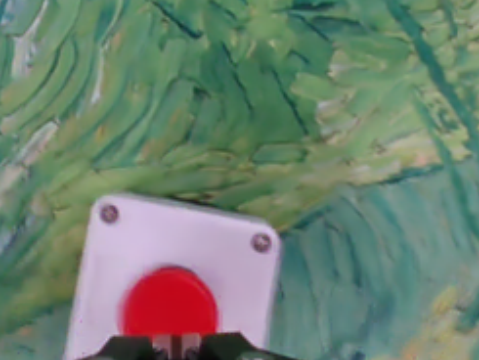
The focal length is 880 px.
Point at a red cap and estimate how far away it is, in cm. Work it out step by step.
Location: (169, 306)
Edges: (124, 301), (214, 301)
Apparent size = 214 - 124 = 90 px
Physical size ≈ 3.1 cm
Distance = focal length × physical size / apparent size = 880 × 3.1 / 90 = 30.3 cm
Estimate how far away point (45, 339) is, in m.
0.40
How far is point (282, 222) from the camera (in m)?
0.40
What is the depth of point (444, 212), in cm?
39.5
